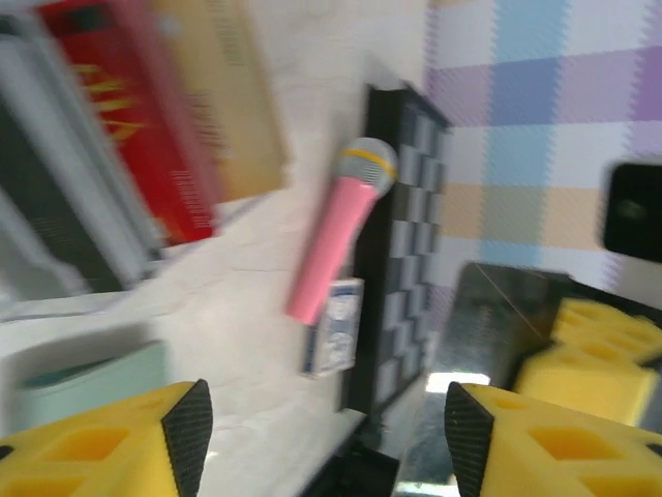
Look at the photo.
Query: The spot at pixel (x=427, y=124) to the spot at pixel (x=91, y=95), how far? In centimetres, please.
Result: 39.8 centimetres
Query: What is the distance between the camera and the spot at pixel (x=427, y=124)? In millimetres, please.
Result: 471 millimetres
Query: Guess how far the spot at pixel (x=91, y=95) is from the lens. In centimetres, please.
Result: 14.0 centimetres
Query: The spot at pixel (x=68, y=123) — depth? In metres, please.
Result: 0.126 metres
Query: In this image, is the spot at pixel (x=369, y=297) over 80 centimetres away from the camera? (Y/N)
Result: N
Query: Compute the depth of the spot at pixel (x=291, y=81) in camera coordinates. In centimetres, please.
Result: 31.1 centimetres
